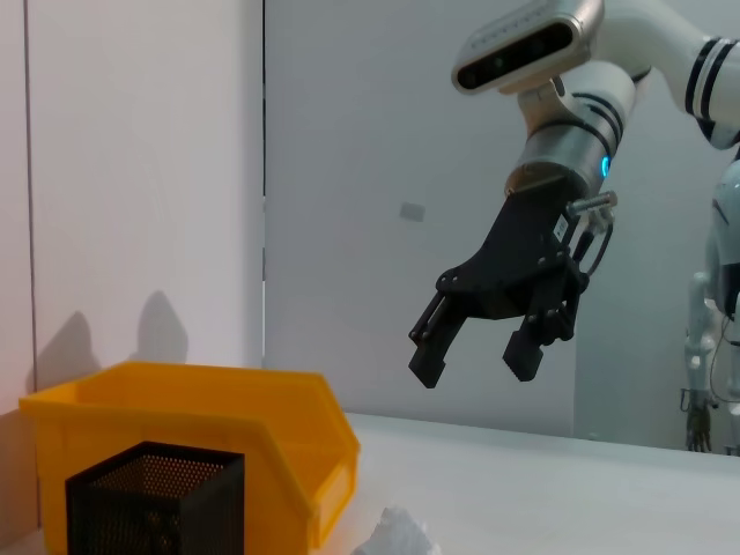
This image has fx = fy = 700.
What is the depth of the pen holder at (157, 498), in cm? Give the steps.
True size ~ 9.7 cm
Edge pixels: (66, 498), (243, 498)
Size in the image = 243 - 66 = 177 px
Depth = focal length * true size / size in the image = 700 * 9.7 / 177 = 38.4 cm
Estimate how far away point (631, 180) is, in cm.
257.6
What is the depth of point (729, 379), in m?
1.80
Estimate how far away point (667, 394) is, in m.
2.58
